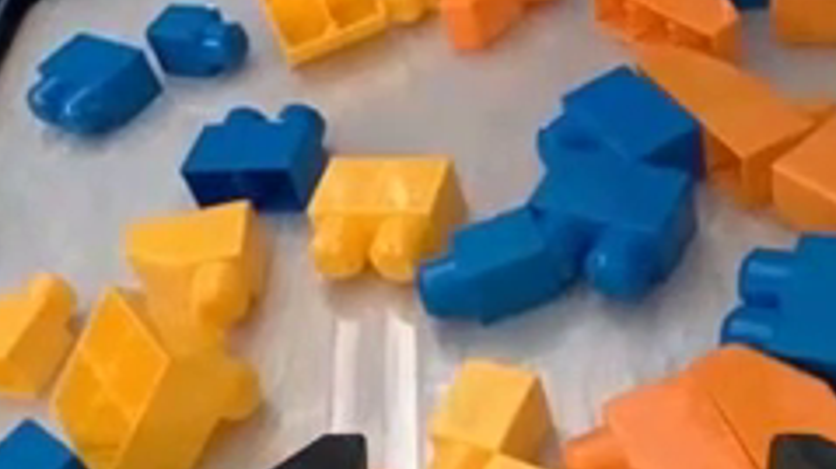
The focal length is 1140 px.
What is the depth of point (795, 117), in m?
0.50
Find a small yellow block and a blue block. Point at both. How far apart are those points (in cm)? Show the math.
Small yellow block: pixel (19, 337), depth ≈ 52.6 cm
Blue block: pixel (260, 159), depth ≈ 57.0 cm
Gap across the image ≈ 13.8 cm
Depth gap = 57.0 - 52.6 = 4.4 cm
Straight-line distance = sqrt(gap across the image^2 + depth gap^2) = sqrt(13.8^2 + 4.4^2) = 14.5 cm
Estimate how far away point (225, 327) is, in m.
0.53
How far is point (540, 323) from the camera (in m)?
0.49
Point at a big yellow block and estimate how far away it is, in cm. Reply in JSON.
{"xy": [383, 204], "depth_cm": 52.4}
